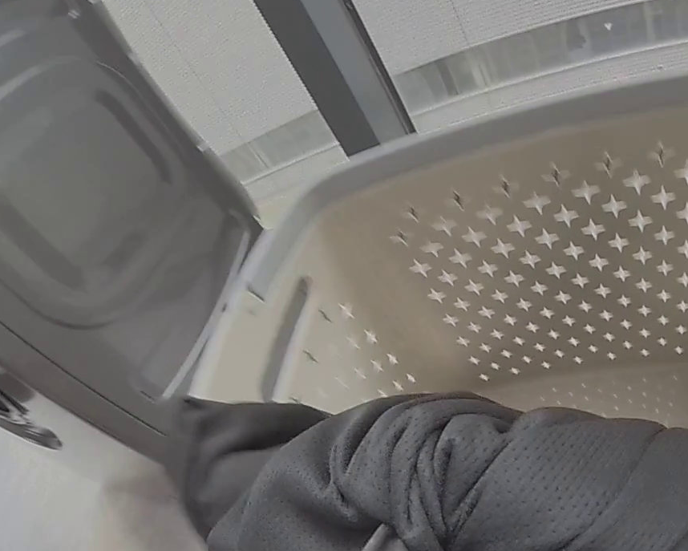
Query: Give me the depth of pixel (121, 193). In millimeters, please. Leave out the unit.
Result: 470
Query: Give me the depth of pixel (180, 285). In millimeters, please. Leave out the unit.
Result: 519
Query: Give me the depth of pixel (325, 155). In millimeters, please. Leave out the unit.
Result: 860
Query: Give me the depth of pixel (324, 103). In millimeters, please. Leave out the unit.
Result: 643
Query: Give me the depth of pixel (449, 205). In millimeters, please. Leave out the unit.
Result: 329
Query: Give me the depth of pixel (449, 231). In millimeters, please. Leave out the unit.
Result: 347
